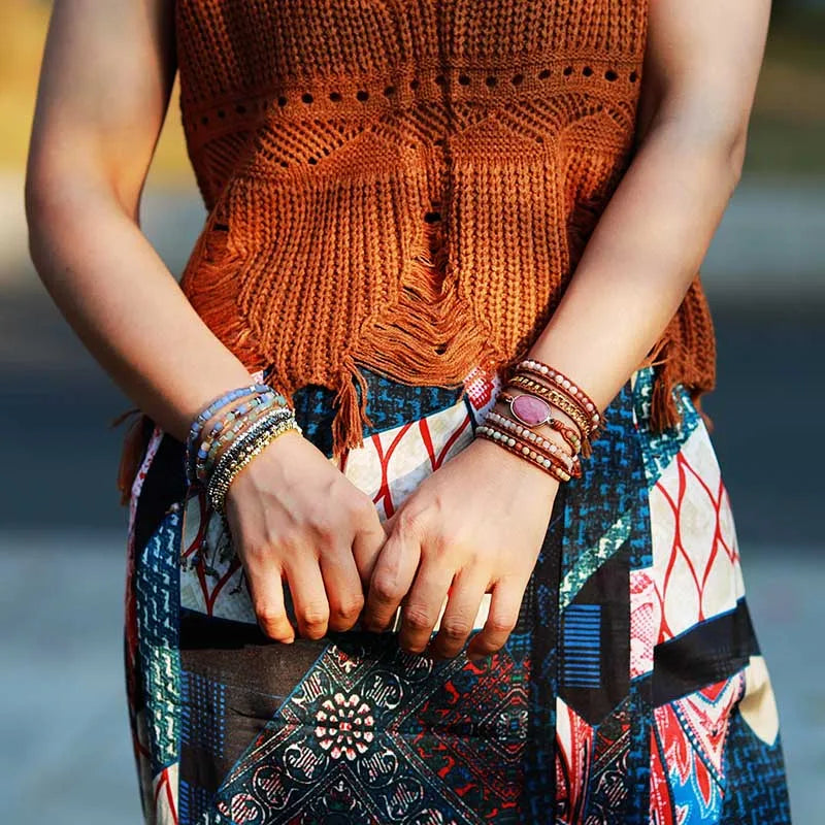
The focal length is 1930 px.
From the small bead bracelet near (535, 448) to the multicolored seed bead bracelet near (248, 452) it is six inches.
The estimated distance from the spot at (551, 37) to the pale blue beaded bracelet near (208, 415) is eleven inches.
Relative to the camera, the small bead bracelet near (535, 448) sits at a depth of thirty-nine inches.
